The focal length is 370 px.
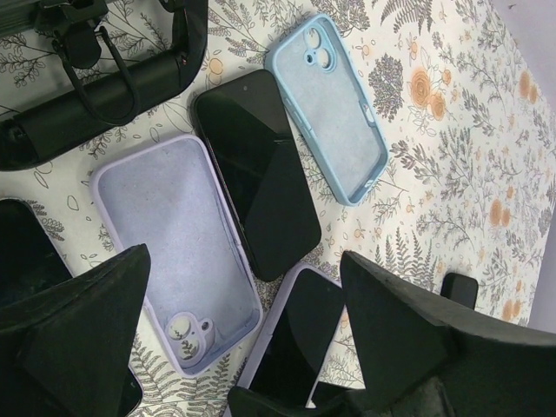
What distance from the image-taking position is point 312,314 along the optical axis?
0.313 meters

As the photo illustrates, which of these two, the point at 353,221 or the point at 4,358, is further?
the point at 353,221

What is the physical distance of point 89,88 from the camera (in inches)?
7.00

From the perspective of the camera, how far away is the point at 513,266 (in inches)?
24.91

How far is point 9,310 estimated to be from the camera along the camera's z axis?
0.269 feet

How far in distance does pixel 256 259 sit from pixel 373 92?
19.8 centimetres

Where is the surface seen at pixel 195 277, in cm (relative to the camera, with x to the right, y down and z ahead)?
(-5.5, 4.6, 24.7)

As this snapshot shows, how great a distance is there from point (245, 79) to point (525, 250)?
61.4 centimetres

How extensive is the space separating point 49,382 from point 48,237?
135 mm

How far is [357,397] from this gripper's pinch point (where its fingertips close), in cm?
10.1

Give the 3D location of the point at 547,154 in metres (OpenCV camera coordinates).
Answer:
(0.470, -0.095, 0.690)

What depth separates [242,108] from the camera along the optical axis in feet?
0.837

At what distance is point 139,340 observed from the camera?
0.228 m

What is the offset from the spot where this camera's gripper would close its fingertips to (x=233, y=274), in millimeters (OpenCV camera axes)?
(-18, 27, 118)

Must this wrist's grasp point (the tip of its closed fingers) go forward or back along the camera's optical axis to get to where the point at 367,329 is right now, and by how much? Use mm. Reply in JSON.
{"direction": "back", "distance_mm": 33}

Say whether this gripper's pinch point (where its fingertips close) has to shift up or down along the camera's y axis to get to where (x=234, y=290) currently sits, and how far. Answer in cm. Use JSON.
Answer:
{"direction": "down", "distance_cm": 3.9}

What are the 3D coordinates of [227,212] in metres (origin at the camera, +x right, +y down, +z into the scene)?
(-0.035, 0.003, 0.253)

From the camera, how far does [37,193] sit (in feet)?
0.606

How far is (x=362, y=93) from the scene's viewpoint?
1.091 feet

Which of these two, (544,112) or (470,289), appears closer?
(470,289)

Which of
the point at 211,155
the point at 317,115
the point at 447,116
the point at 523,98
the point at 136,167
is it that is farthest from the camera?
the point at 523,98

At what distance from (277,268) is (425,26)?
12.15 inches

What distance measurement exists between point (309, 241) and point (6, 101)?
0.740 ft

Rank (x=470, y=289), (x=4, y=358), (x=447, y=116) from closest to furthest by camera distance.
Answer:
(x=4, y=358) → (x=447, y=116) → (x=470, y=289)

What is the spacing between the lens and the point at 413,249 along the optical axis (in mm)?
429

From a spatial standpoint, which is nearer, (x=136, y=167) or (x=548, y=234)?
(x=136, y=167)

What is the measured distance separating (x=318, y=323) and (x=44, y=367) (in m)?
0.269
